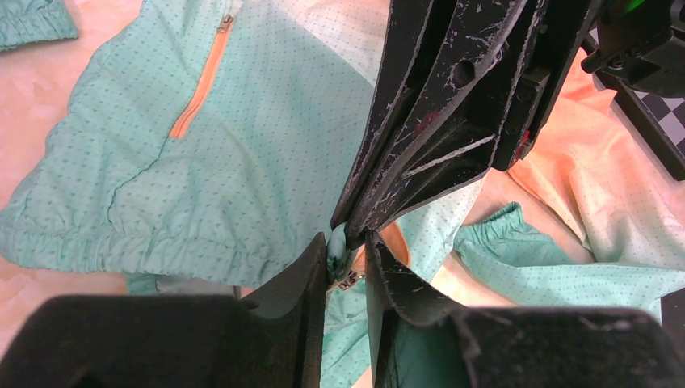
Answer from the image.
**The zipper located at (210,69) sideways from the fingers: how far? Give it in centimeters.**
12.2 to the left

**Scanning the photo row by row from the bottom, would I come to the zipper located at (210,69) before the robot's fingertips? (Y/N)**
N

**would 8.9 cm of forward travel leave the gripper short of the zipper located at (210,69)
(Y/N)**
Y

